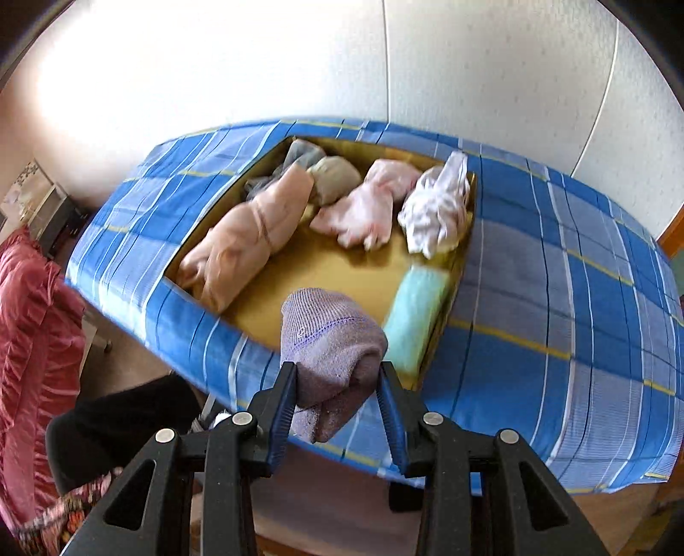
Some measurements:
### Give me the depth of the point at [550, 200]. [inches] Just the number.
11.8

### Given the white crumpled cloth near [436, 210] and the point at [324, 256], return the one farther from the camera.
point at [324, 256]

